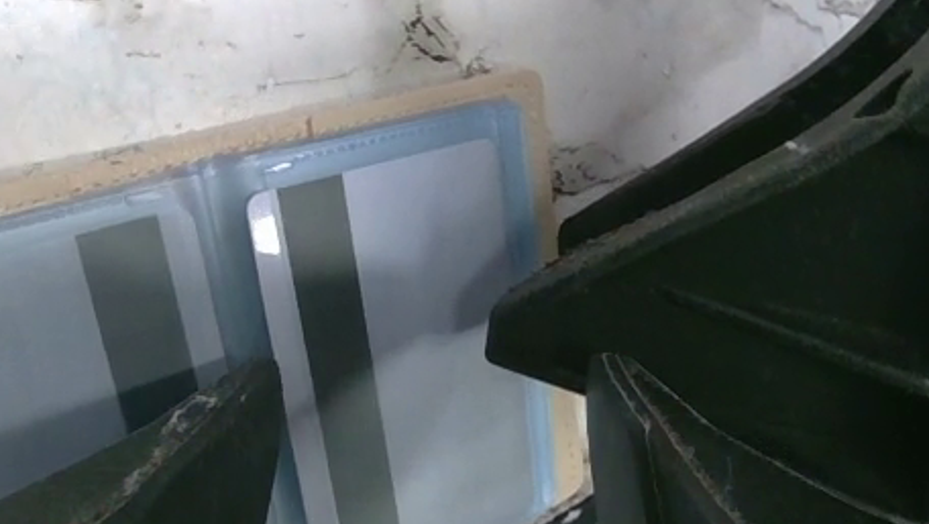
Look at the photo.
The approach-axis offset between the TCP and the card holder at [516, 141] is 6 centimeters.
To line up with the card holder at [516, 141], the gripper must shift right.
